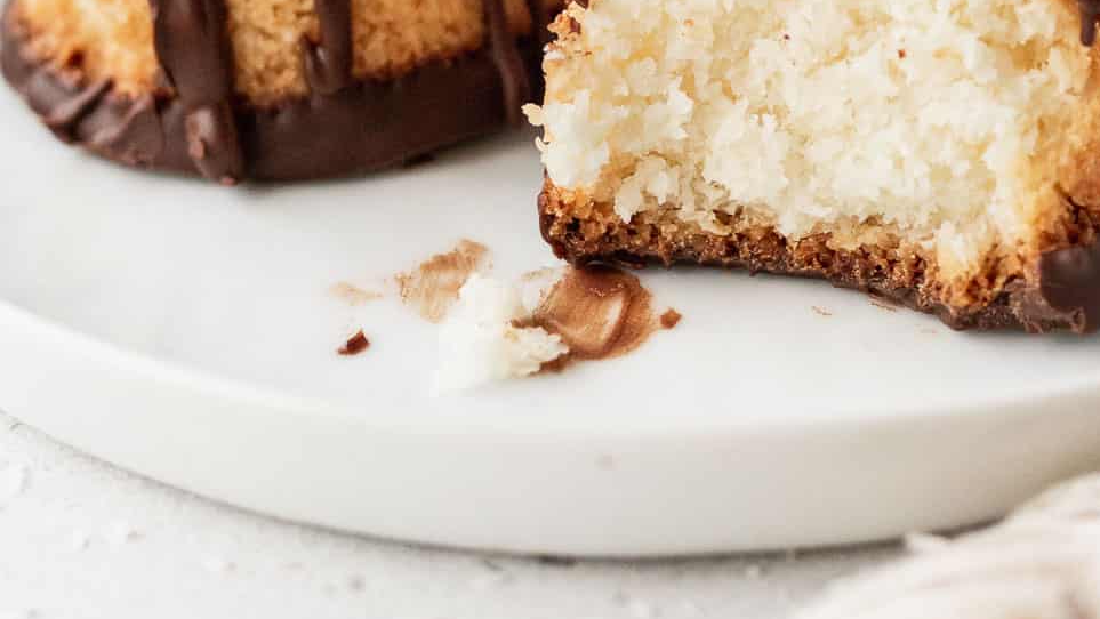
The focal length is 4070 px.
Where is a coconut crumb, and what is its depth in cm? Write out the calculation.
Location: (498, 331)
Endpoints: (440, 387), (560, 272)
Size in pixels = √((560 − 440)² + (387 − 272)²) = 166 px
True size ≈ 1.2 cm
Depth = focal length × true size / size in pixels = 4070 × 1.2 / 166 = 29.4 cm
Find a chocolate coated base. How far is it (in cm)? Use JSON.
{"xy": [1020, 305], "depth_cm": 30.5}
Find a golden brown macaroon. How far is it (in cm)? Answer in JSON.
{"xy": [861, 62], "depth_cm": 31.1}
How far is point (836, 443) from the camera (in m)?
0.288
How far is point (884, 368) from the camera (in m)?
0.303
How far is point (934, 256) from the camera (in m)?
0.310
